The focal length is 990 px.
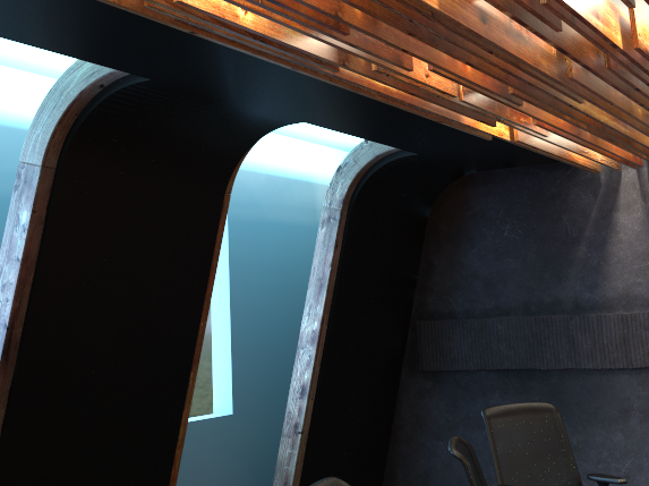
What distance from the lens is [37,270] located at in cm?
539

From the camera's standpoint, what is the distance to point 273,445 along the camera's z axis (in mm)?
9174

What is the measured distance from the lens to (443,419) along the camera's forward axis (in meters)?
9.41

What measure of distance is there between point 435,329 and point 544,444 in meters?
3.06

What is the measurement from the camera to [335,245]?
26.8 feet

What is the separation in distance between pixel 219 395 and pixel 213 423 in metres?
0.36

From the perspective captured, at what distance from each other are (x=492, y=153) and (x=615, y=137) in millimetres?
1436

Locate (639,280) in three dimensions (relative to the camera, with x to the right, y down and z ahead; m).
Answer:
(2.64, 0.29, 8.58)

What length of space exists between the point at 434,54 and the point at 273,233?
16.6 feet

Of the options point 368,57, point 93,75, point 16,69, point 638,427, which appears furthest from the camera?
point 638,427

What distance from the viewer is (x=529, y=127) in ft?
20.7

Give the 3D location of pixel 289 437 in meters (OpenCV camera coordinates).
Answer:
(-0.28, 1.52, 8.29)

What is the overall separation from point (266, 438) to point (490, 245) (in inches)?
104

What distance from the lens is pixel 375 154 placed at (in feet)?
26.2

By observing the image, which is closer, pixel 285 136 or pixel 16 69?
pixel 16 69

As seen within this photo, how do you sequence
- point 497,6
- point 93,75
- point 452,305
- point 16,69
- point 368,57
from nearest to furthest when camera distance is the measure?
1. point 497,6
2. point 368,57
3. point 93,75
4. point 16,69
5. point 452,305

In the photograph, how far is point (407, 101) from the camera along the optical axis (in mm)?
5403

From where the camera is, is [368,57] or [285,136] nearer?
[368,57]

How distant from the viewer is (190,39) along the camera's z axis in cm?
435

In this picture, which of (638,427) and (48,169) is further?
(638,427)

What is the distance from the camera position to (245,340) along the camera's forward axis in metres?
8.90

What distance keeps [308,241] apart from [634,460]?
3.49 m

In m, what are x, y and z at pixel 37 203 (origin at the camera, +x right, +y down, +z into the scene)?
(-1.53, -0.21, 5.31)
